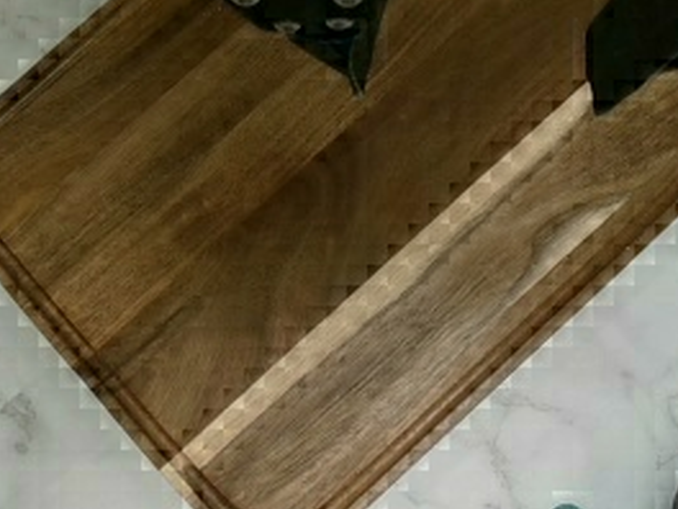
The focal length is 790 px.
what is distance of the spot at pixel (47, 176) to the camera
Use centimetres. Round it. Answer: That's 45 cm.
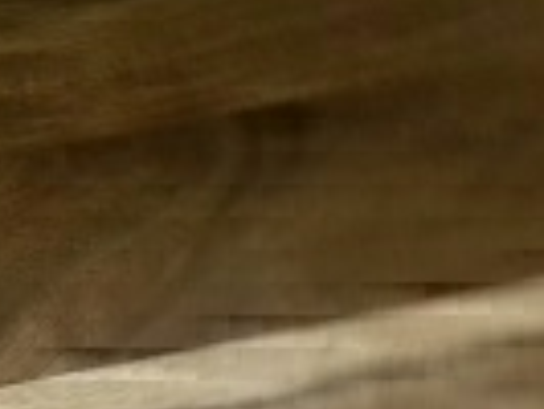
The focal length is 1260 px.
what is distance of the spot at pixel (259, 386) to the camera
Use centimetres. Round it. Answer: That's 40 cm.
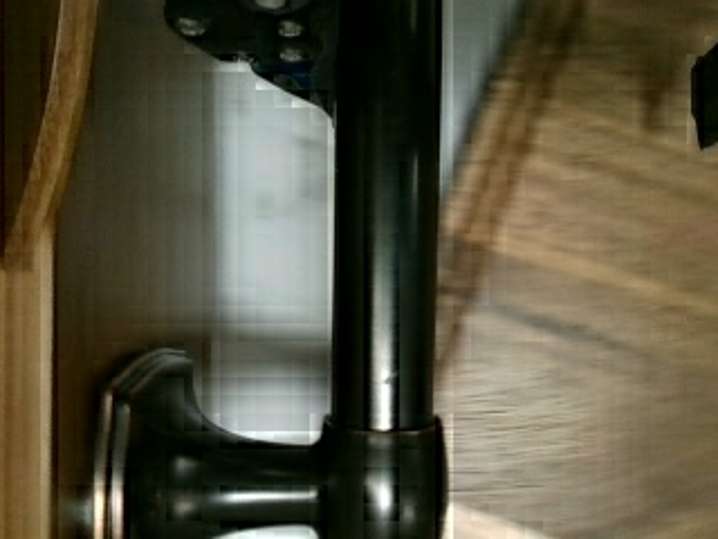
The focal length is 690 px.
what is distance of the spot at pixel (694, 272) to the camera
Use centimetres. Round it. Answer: That's 20 cm.
